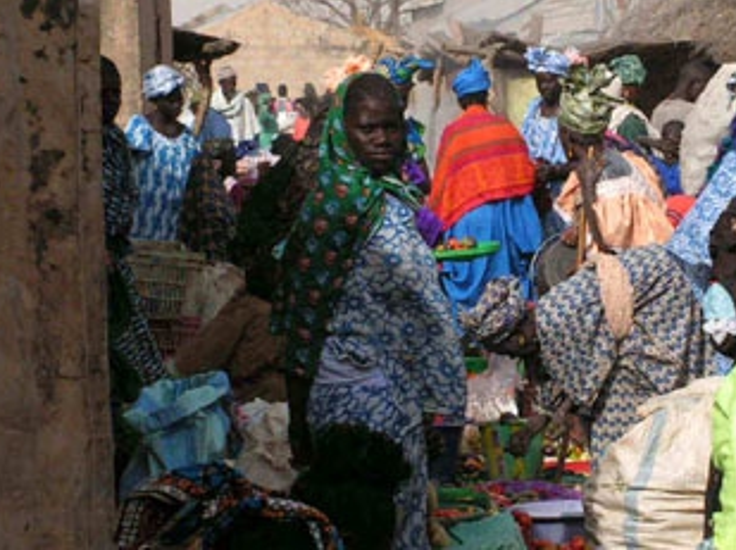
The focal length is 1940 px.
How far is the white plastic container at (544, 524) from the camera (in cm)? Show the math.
Edge pixels: (512, 513), (582, 507)
Real span ≈ 27.5 cm
Span in pixels = √((582 - 512)² + (513 - 507)²) = 70 px
Depth = focal length · real span / span in pixels = 1940 · 27.5 / 70 = 762.1 cm
